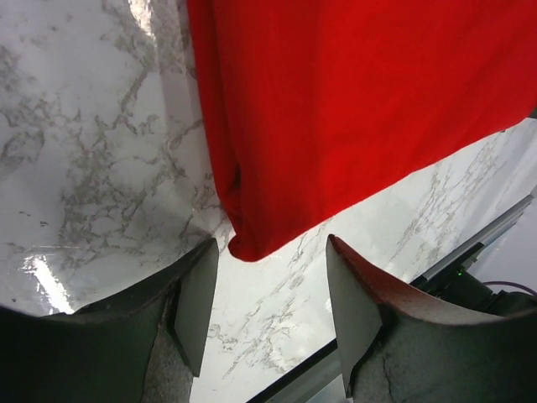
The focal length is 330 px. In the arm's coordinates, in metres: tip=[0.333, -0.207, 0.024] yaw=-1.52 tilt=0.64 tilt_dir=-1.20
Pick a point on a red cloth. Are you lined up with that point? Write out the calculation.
Red cloth: at (332, 98)
Going straight down, the gripper lands at: (250, 223)
Gap right in the image ≈ 0.031 m
Gap up in the image ≈ 0.059 m
Image right, in the arm's axes = (cos(yaw), sin(yaw)) = (cos(-1.52), sin(-1.52)) = (0.051, -0.999)
Image up, in the arm's axes = (-sin(yaw), cos(yaw)) = (0.999, 0.051)
Move = gap right × image right + gap up × image up = 0.031 × (0.051, -0.999) + 0.059 × (0.999, 0.051) = (0.061, -0.028) m
New position = tip + move = (0.333, -0.207) + (0.061, -0.028) = (0.394, -0.235) m
Length of the move = √(0.061² + (-0.028)²) = 0.067 m
Lined up (within 0.02 m)? 0.067 ≥ 0.02, so no
